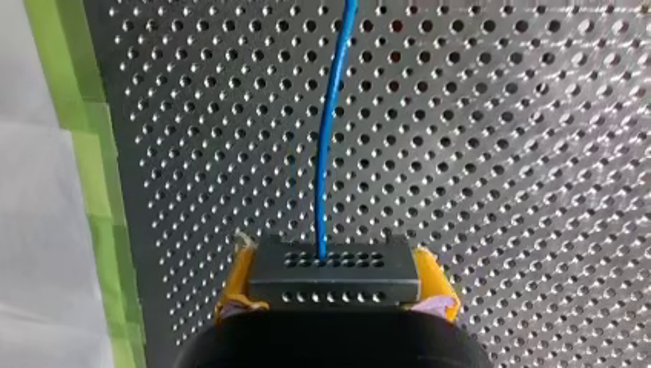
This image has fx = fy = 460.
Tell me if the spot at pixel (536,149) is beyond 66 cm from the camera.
no
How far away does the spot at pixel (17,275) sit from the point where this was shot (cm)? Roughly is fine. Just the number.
50
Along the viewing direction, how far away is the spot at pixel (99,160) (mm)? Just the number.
408
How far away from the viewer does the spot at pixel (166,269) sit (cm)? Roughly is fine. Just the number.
45
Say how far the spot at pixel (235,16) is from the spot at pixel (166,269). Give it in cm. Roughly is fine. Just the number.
25
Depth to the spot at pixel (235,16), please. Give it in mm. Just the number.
333
